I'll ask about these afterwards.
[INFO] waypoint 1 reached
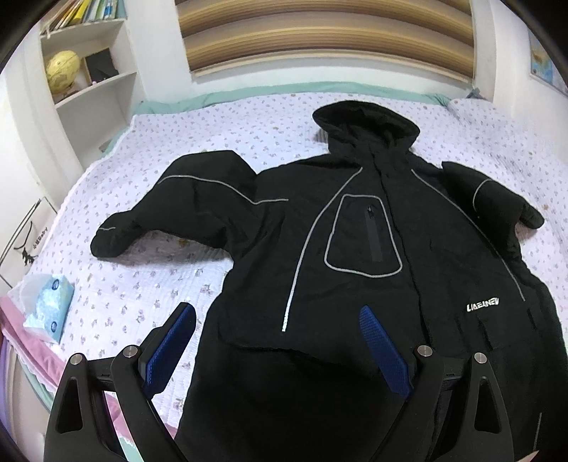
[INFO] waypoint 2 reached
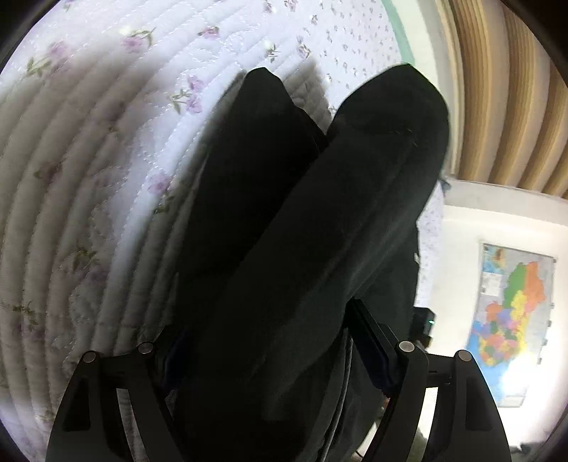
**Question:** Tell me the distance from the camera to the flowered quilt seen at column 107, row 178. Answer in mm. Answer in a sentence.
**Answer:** From where the picture was taken, the flowered quilt seen at column 107, row 178 is about 70 mm away.

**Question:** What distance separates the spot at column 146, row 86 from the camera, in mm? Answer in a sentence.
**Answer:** Relative to the camera, the spot at column 146, row 86 sits at a depth of 68 mm.

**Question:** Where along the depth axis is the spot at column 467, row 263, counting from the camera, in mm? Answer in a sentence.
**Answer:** From the look of it, the spot at column 467, row 263 is 832 mm from the camera.

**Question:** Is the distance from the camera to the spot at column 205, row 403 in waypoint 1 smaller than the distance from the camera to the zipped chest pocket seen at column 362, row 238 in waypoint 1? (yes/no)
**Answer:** Yes

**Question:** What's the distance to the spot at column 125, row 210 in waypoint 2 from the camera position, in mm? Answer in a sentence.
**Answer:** From the look of it, the spot at column 125, row 210 in waypoint 2 is 81 mm from the camera.

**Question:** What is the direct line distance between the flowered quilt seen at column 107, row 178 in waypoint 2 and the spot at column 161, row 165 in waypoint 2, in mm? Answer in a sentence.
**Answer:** As the crow flies, the flowered quilt seen at column 107, row 178 in waypoint 2 to the spot at column 161, row 165 in waypoint 2 is 28 mm.

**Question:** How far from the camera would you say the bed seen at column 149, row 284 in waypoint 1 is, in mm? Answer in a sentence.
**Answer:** The distance between the lens and the bed seen at column 149, row 284 in waypoint 1 is 308 mm.

